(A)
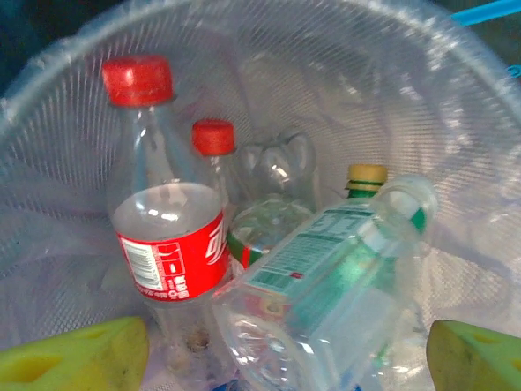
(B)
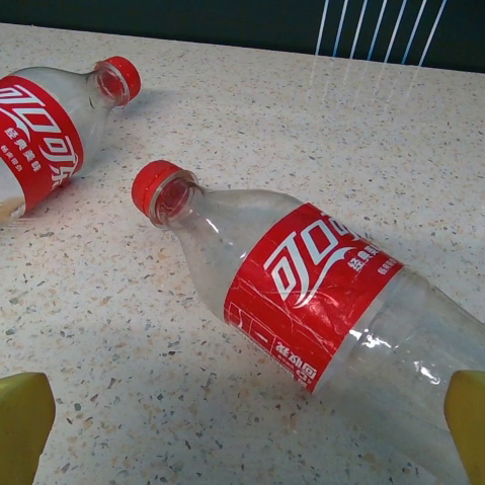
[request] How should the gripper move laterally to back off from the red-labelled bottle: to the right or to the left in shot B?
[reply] left
